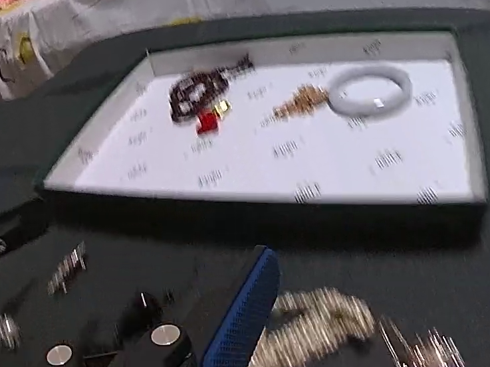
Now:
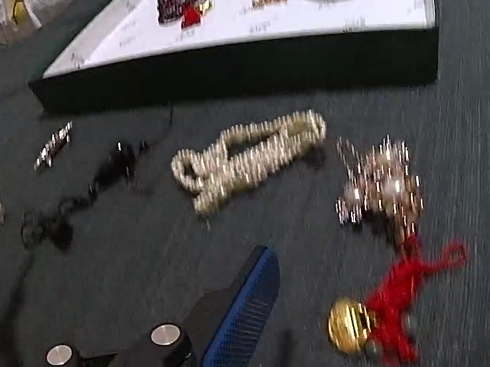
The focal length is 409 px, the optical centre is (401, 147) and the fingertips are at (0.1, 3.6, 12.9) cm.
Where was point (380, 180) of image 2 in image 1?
out of view
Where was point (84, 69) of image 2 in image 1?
[95, 193]
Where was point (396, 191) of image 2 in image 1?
out of view
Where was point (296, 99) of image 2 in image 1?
[332, 260]
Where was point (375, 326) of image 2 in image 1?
out of view
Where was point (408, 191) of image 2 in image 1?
out of view
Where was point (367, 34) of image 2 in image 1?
[414, 205]
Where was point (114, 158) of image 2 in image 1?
[138, 310]
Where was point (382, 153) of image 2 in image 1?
[432, 351]
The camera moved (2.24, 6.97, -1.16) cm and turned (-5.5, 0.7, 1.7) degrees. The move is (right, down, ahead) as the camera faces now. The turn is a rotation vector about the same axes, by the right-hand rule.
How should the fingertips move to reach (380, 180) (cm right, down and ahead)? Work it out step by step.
Same point in image 1: out of view, so can't triangulate
Estimated depth ≈ 16.6 cm
Right of the camera = (x − centre x) × depth / focal length = (380 − 401) × 16.6 / 409 = -0.9 cm
Down from the camera = (y − centre y) × depth / focal length = (180 − 147) × 16.6 / 409 = 1.3 cm
From the fingertips = (right, down, depth) − fingertips = (-0.9, 1.3, 16.6) − (0.1, 3.6, 12.9) = (-1.0, -2.3, 3.7) cm
Between the fingers? no
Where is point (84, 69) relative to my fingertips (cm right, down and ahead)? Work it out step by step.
Same point in image 1: (95, 193)
Lens distortion: too large to triangulate
Estimated depth ≈ 21.6 cm
Right of the camera ≈ -22.0 cm
Down from the camera ≈ -5.4 cm
From the fingertips = (right, down, depth) − fingertips = (-22.0, -5.4, 21.6) − (0.1, 3.6, 12.9) = (-22.1, -9.0, 8.7) cm
Between the fingers? no
